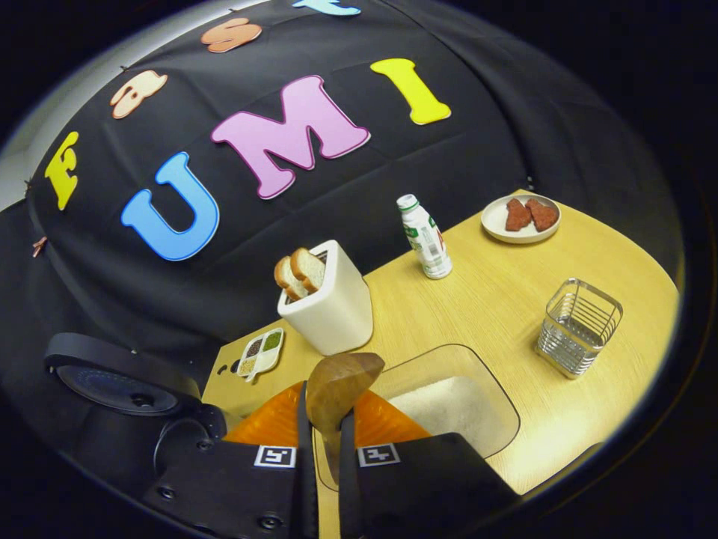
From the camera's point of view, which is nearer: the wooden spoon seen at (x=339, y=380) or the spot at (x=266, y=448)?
the spot at (x=266, y=448)
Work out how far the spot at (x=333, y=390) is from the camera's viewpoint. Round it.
9 cm
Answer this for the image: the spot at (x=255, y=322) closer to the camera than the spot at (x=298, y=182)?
no
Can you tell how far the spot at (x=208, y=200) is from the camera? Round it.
55 cm
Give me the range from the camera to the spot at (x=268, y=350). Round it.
53 cm
